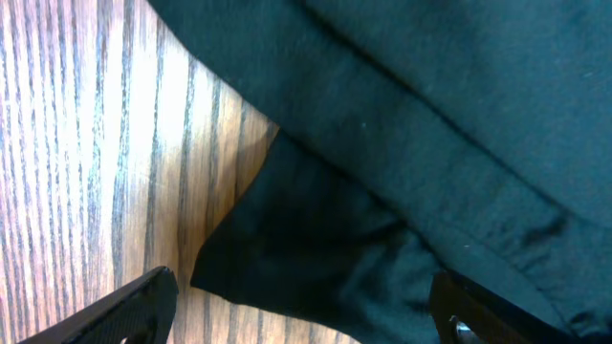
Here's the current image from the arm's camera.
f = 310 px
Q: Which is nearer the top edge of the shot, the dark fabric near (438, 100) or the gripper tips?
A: the dark fabric near (438, 100)
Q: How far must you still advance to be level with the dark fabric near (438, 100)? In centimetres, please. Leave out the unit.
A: 3.4
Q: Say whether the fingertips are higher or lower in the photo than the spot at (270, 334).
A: higher
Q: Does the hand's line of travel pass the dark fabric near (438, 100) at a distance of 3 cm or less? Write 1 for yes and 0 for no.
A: 0
